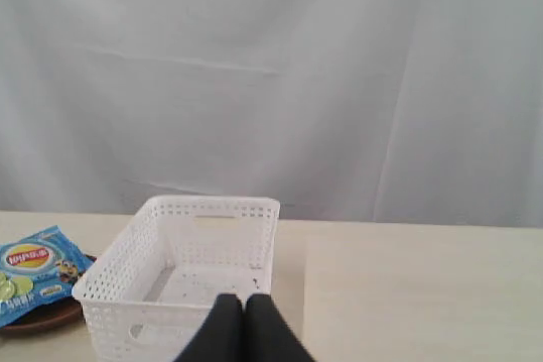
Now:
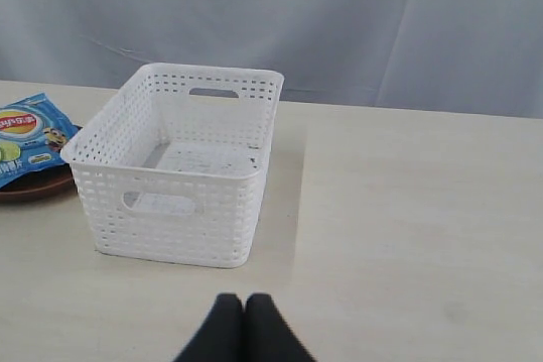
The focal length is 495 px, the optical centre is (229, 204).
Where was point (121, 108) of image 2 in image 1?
[129, 239]
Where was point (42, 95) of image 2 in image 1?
[55, 227]
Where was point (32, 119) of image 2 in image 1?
[45, 252]
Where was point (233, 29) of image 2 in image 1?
[232, 153]
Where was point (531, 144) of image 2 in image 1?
[524, 255]
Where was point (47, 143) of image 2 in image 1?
[59, 275]
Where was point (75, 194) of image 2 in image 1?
[83, 326]
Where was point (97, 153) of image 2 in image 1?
[106, 286]
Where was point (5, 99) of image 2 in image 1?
[18, 232]
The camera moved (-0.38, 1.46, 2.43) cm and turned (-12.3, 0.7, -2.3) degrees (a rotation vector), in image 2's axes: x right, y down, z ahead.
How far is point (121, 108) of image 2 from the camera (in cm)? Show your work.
In image 1: (129, 239)
Lens distortion: small
Without the rotation = (129, 239) rotated by (12.3, -0.7, 2.3) degrees = (123, 128)
Disparity in y = 128 - 108 = 20 px
Pixels from centre = 128 - 204 = -76 px
Depth = (focal length · move down - pixels from centre · move ahead) / disparity = (495 · 1.46 - (-76) · 2.43) / 20 = (722.7 - (-184.68)) / 20 = 907.38 / 20 = 45.4 cm
